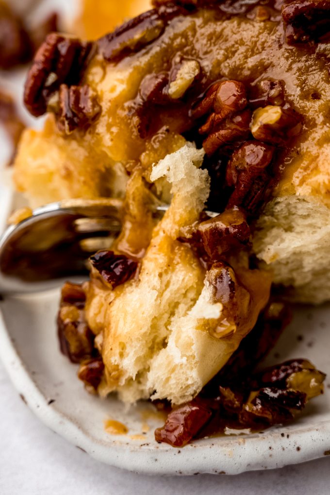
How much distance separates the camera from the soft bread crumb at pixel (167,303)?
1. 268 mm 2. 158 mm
2
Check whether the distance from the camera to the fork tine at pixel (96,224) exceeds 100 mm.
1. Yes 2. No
1
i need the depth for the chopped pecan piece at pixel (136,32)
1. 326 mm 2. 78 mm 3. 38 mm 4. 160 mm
4
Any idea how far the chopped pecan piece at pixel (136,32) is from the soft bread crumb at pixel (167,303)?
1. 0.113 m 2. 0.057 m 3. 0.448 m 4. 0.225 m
2
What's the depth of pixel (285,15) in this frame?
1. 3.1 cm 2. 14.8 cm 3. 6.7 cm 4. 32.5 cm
2
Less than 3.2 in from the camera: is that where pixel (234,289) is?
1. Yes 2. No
2
